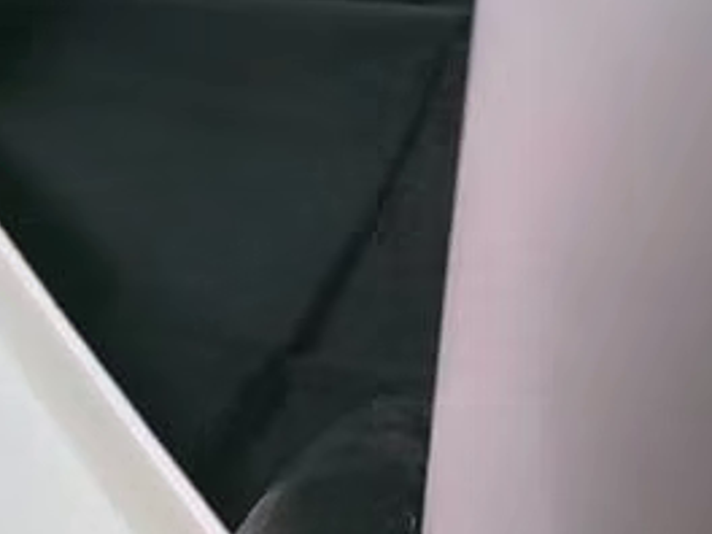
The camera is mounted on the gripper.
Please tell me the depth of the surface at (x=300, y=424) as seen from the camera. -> 10.1 in
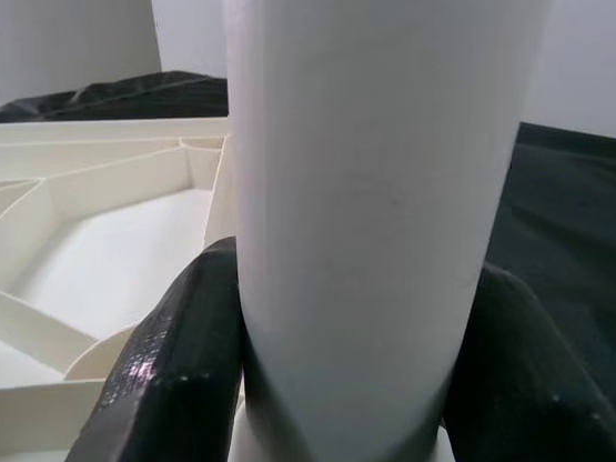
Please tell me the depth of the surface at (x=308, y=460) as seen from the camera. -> 2.6 in
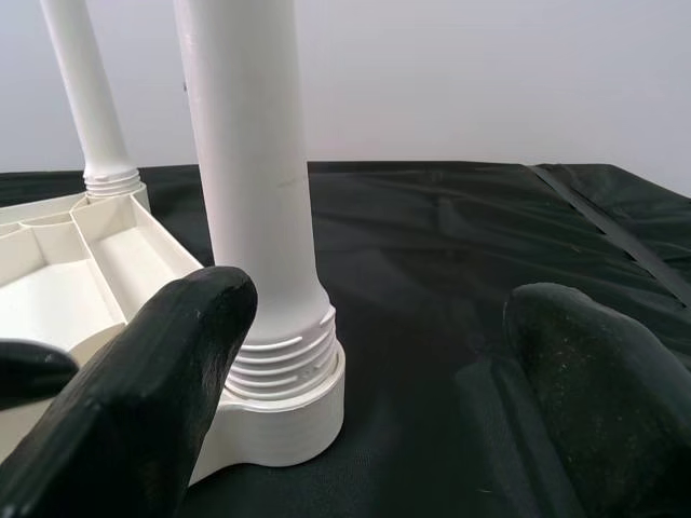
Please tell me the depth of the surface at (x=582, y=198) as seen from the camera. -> 20.7 in
